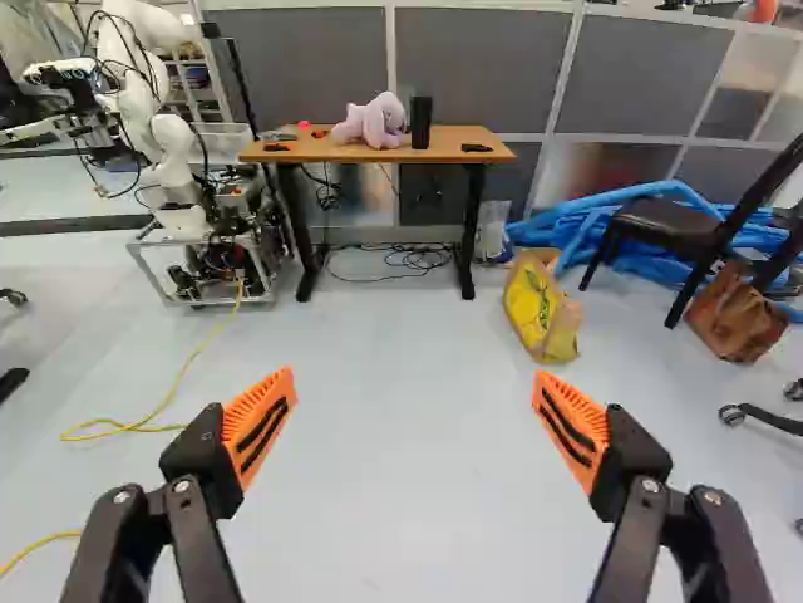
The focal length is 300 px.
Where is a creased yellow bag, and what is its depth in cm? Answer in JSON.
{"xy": [536, 312], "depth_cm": 130.6}
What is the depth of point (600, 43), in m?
1.393
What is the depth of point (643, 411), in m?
1.125
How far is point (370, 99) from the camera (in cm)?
152.7
